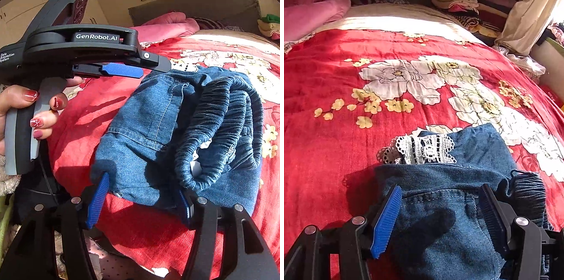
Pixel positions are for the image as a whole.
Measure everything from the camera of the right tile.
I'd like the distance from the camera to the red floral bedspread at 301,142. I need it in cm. 18.1 cm.
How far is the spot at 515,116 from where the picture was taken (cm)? 31.7 cm.
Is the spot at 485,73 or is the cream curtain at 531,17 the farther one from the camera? The cream curtain at 531,17.
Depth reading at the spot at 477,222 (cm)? 12.6 cm.
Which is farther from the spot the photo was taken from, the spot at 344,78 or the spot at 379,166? The spot at 344,78.
